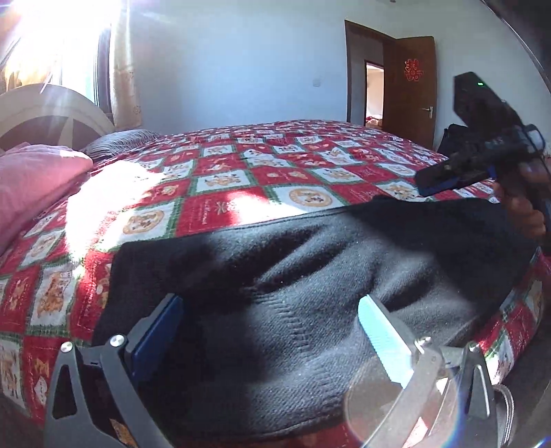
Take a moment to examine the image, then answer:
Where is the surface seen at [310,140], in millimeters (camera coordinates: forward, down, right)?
(614, -302, 131)

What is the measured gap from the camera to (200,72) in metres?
1.625

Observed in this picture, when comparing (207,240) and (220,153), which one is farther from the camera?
(220,153)

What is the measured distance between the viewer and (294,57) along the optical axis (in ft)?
5.654

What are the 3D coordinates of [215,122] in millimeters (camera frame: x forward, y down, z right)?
(1989, -1207, -580)

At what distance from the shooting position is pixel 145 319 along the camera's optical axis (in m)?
0.078

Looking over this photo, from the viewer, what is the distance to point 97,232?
189mm

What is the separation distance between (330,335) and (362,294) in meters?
0.036

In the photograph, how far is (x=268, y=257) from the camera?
13.6cm

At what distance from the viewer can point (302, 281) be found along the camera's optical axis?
13.2cm

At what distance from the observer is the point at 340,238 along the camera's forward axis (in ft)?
0.507

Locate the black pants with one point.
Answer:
(309, 309)

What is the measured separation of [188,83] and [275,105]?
994mm

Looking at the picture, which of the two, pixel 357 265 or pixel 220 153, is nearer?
pixel 357 265

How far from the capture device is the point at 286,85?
191.7 cm

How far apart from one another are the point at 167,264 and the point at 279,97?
2.433 meters

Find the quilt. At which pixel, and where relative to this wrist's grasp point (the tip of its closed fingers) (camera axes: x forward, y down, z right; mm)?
(241, 179), offset (163, -115, -39)

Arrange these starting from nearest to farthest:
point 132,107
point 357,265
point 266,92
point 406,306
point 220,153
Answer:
point 406,306
point 357,265
point 220,153
point 132,107
point 266,92

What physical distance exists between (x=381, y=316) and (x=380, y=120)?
5127 mm
